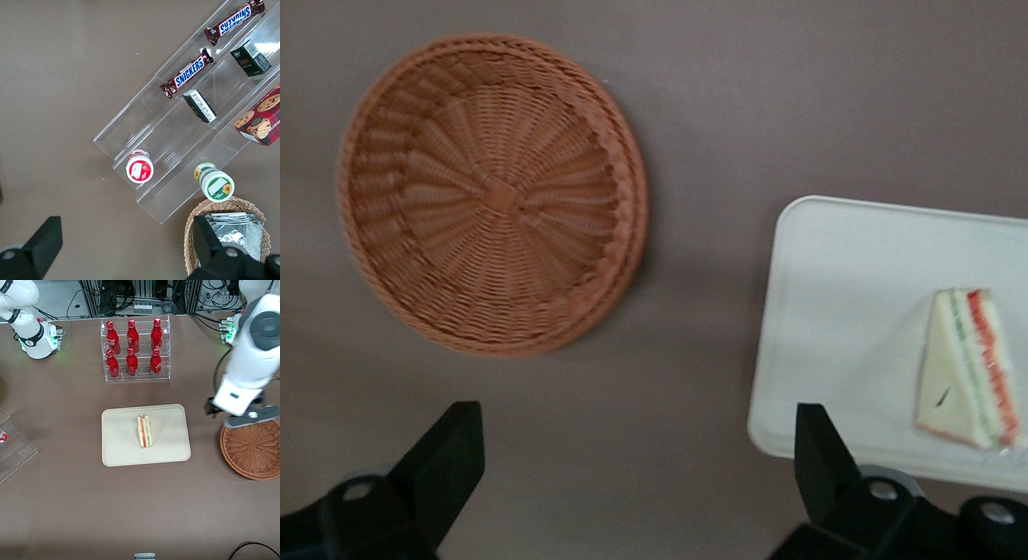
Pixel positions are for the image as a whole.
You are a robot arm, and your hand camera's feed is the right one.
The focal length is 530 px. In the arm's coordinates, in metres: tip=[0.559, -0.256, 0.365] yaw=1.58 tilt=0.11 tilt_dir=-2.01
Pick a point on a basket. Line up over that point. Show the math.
Basket: at (491, 195)
Spot straight below the gripper: (704, 247)
Error right in the picture ≈ -0.209 m
Error up in the picture ≈ 0.052 m
Picture right, in the arm's axes = (cos(yaw), sin(yaw)) = (cos(1.58), sin(1.58)) = (-0.009, 1.000)
Picture up, in the arm's axes = (-sin(yaw), cos(yaw)) = (-1.000, -0.009)
Move = error right × picture right + error up × picture up = -0.209 × (-0.009, 1.000) + 0.052 × (-1.000, -0.009) = (-0.050, -0.209) m
Goal = tip + move = (0.559, -0.256) + (-0.050, -0.209) = (0.509, -0.465) m
Length of the move = √((-0.050)² + (-0.209)²) = 0.215 m
Lined up already (within 0.02 m)? 0.215 ≥ 0.02, so no
